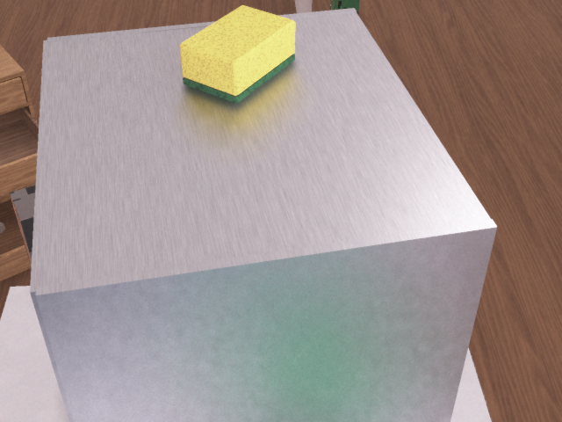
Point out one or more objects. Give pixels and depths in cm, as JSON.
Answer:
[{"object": "sponge", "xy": [238, 53], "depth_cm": 58.8}]

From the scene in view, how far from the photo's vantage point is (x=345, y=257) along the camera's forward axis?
1.561ft

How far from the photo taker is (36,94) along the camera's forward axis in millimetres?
3162

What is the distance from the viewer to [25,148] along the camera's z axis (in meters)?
2.309

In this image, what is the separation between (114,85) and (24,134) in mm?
1870

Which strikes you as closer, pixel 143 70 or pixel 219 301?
pixel 219 301

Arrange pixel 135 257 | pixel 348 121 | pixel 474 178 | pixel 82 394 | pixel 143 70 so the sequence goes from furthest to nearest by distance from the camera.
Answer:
pixel 474 178
pixel 143 70
pixel 348 121
pixel 82 394
pixel 135 257

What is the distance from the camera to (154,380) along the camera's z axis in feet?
1.680

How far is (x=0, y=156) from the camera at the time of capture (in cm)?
227.4

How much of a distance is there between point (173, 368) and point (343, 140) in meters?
0.204

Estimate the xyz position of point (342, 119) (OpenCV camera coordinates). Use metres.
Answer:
(0.047, -0.070, 0.584)

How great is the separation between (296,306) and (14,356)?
0.665 m

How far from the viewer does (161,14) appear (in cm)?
372.9

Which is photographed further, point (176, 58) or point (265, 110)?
point (176, 58)

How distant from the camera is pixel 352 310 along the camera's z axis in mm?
510

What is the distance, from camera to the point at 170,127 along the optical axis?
1.891 feet

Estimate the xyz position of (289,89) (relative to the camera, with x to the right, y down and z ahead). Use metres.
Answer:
(0.007, -0.099, 0.618)

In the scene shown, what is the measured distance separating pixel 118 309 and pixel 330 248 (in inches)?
5.31
